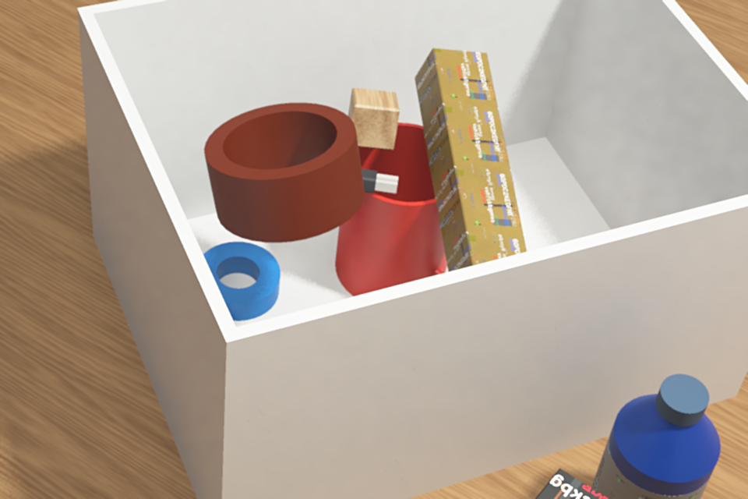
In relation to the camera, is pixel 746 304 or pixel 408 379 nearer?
pixel 408 379

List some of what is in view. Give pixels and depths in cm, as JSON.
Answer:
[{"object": "box", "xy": [468, 159], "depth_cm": 100.5}]

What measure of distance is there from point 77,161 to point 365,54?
0.260m

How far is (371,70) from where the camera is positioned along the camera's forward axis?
1.112m

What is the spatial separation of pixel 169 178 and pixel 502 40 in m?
0.280

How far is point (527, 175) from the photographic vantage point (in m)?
1.219

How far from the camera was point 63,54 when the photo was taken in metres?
1.274

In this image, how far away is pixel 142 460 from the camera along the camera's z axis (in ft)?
3.272

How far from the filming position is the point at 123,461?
0.995 meters

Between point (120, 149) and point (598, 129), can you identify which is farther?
point (598, 129)

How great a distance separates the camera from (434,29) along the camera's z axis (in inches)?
43.61

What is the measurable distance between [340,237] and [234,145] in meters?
0.141

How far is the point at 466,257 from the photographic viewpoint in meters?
0.975

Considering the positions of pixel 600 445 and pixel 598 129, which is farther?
pixel 598 129

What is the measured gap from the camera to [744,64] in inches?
53.24

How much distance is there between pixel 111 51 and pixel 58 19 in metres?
0.330

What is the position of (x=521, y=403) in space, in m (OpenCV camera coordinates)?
(0.097, 0.101, 0.965)

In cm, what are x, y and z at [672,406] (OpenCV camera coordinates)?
(17.9, 9.4, 88.1)
